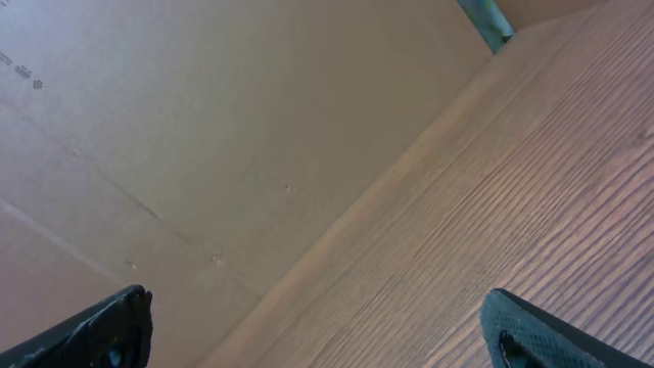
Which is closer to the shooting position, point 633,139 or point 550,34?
point 633,139

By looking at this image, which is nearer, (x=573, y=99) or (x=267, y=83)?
(x=573, y=99)

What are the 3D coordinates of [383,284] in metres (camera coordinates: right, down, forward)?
(0.072, 0.124, 0.402)

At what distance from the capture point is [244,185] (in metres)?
0.606

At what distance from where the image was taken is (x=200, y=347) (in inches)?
25.65

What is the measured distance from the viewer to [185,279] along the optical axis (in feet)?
2.032

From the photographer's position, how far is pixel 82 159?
1.788ft

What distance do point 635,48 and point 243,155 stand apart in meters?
0.548

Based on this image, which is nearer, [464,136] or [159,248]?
[464,136]

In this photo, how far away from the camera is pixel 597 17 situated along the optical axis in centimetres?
46.2

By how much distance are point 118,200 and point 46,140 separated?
0.141 metres

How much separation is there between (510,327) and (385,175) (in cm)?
55.0

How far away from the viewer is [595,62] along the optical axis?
1.295ft

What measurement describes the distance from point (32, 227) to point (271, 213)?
397 millimetres

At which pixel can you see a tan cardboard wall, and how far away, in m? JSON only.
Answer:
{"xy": [204, 132], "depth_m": 0.575}

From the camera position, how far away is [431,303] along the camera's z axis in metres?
0.326

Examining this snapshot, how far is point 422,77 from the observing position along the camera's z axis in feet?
2.077

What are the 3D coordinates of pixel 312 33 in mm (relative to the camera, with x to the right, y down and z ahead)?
(-21, -261, 579)
